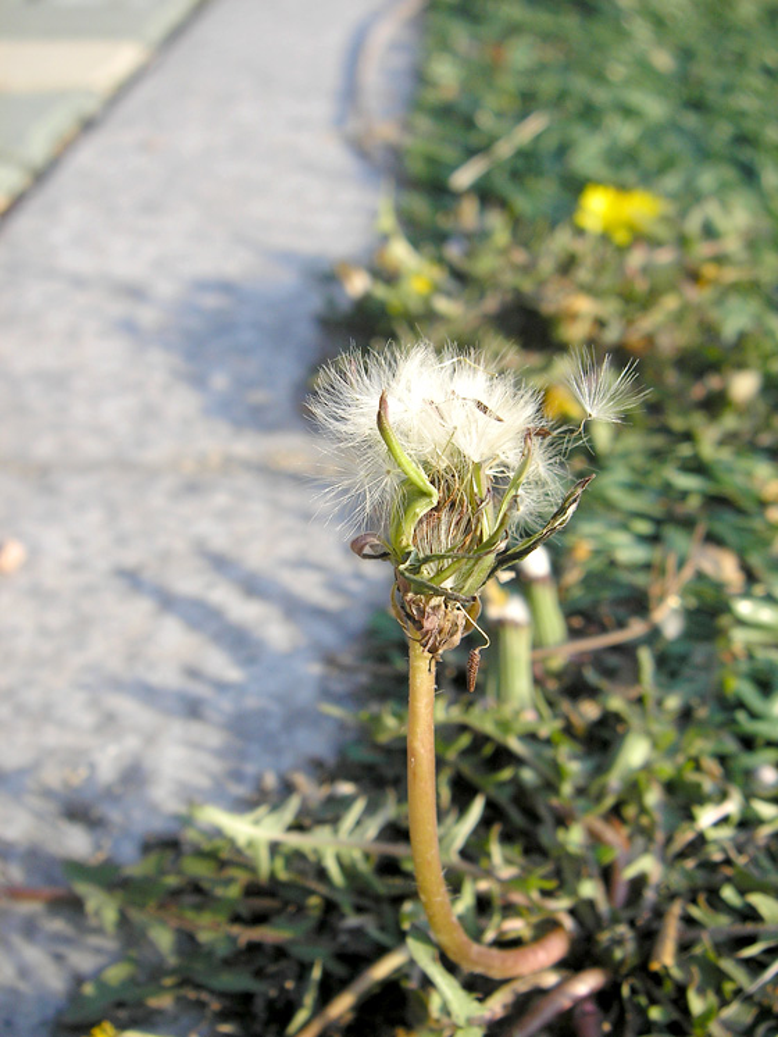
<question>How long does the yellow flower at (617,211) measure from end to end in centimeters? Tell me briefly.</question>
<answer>My estimate is 3.3 centimeters.</answer>
